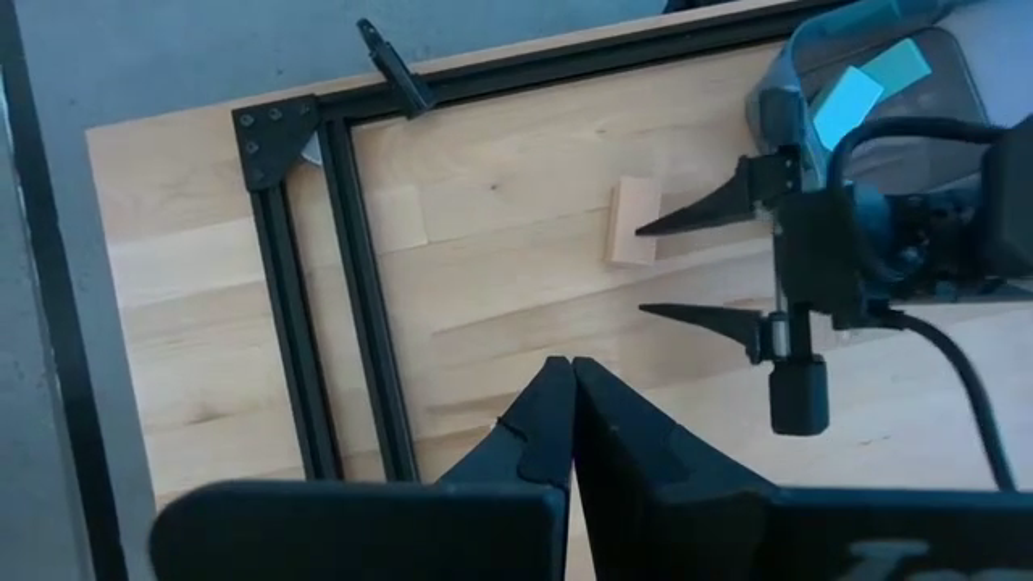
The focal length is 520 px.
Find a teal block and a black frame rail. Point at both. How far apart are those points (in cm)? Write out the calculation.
Teal block: at (898, 66), depth: about 38.0 cm
Black frame rail: at (278, 123), depth: about 37.2 cm
Gap across the image: about 45.3 cm
Depth gap = 38.0 - 37.2 = 0.8 cm
Distance = sqrt(gap across the image^2 + depth gap^2) = sqrt(45.3^2 + 0.8^2) = 45.3 cm
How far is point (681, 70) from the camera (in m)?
0.405
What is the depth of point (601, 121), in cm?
40.2
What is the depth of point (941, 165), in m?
0.401
